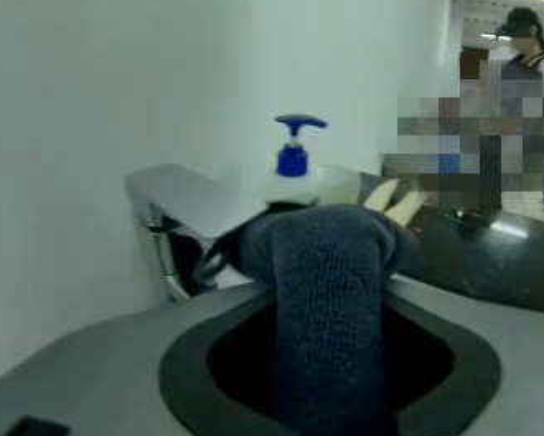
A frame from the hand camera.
From the viewpoint of this photo, the point at (112,299) is 24.3 centimeters away.
The point at (112,299) lies at a distance from the point at (122,52) of about 22.7 centimeters.
Looking through the camera, the point at (116,108) is about 17.5 centimeters away.
The picture puts the point at (361,308) at a depth of 8.0 centimeters.
Taking the point at (122,52) as the reference, the point at (506,265) is farther away by 13.4 centimeters.
The z-distance from the camera to the point at (468,228) is 37.4 centimeters.
Measured from the camera, the point at (525,227) is 35.1 centimeters away.
